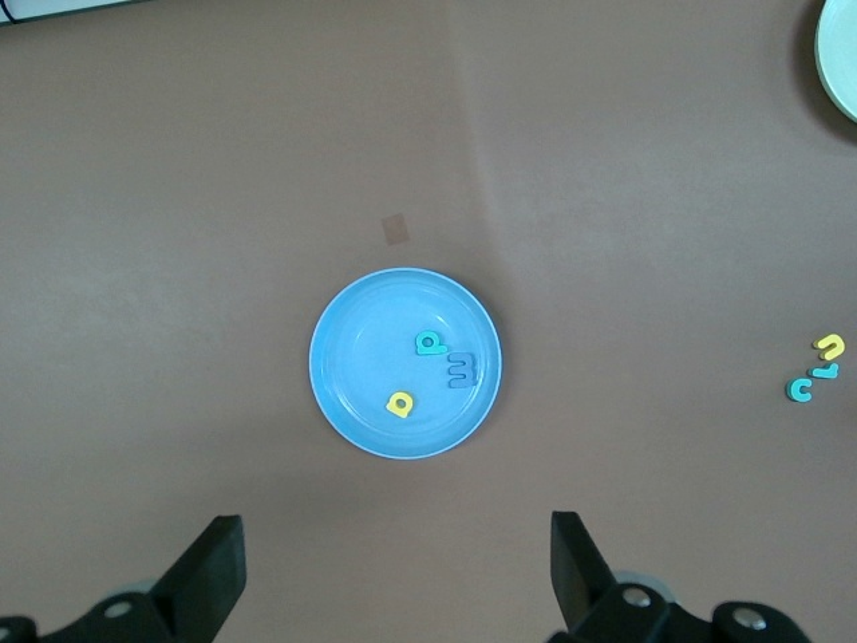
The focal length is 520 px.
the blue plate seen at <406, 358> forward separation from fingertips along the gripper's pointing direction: 39 centimetres
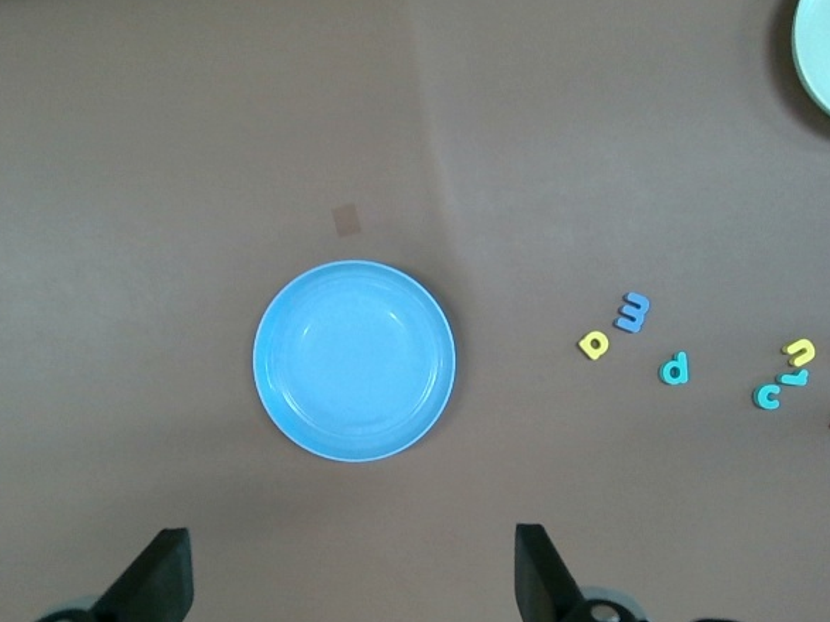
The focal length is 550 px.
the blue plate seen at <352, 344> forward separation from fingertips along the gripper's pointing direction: 39 centimetres
